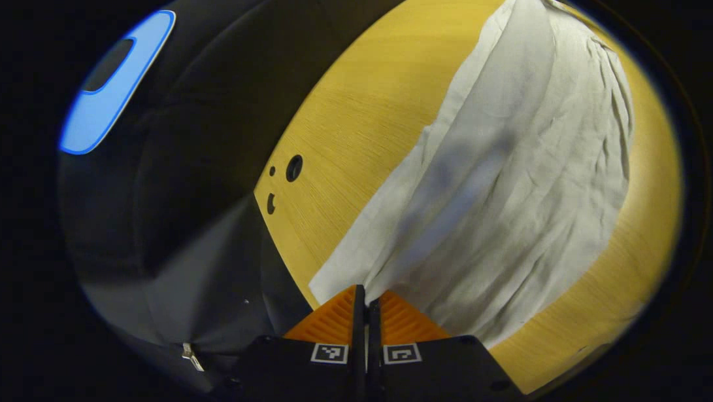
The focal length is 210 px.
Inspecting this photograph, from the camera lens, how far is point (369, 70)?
0.30 meters

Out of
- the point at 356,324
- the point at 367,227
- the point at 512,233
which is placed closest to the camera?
the point at 356,324

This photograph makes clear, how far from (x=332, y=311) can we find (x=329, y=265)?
0.525 ft

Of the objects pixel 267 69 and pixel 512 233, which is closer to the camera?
pixel 512 233

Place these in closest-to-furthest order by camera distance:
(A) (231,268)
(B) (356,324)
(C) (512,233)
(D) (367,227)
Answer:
1. (B) (356,324)
2. (C) (512,233)
3. (D) (367,227)
4. (A) (231,268)

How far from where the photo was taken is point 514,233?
13.0 centimetres

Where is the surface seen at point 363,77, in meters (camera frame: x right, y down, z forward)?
(0.010, -0.247, 0.311)

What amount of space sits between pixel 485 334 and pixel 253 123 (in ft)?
1.63

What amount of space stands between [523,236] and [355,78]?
1.236 feet

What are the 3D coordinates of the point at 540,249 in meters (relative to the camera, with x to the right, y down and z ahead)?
(0.143, 0.045, 0.112)

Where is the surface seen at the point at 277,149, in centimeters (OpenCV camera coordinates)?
(-18.8, -13.6, 45.5)

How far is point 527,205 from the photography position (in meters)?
0.13

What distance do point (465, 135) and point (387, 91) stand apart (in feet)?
0.53

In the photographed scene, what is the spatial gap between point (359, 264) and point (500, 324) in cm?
16.7

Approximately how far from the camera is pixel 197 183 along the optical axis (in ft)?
1.10

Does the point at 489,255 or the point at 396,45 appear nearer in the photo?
the point at 489,255

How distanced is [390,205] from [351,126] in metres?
0.16

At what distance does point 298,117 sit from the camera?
0.43 metres

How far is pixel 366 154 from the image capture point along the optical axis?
264mm

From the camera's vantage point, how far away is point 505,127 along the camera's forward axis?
143 mm

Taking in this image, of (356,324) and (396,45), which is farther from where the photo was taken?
(396,45)

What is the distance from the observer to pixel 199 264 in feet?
1.23

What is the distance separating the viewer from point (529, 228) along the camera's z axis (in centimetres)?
12.3
